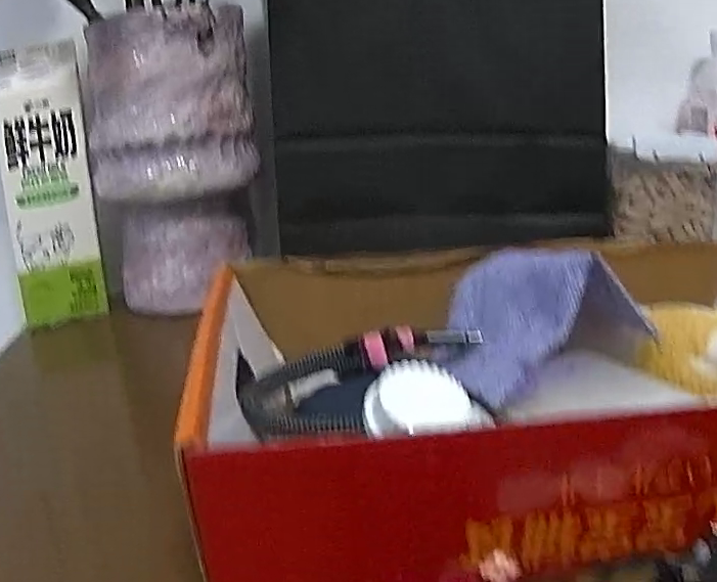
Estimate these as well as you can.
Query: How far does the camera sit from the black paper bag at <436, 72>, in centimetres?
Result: Approximately 56.1cm.
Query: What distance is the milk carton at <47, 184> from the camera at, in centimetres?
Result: Approximately 57.9cm.
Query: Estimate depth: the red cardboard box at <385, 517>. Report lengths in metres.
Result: Approximately 0.234m.
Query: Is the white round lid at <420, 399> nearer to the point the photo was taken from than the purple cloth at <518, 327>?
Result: Yes.
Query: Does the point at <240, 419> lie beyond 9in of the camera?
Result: Yes.
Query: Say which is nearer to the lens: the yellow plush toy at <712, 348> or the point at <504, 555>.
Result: The point at <504, 555>.
